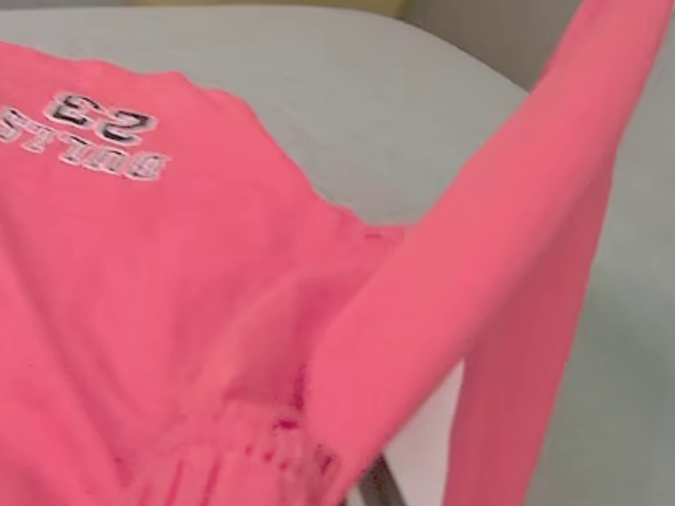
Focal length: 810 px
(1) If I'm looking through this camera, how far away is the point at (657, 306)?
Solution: 43.6 centimetres
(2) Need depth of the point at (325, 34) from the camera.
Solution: 56.0 centimetres
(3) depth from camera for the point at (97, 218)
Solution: 27.2 centimetres
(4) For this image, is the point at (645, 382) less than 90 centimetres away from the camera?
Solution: Yep
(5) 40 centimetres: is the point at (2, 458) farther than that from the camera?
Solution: Nope
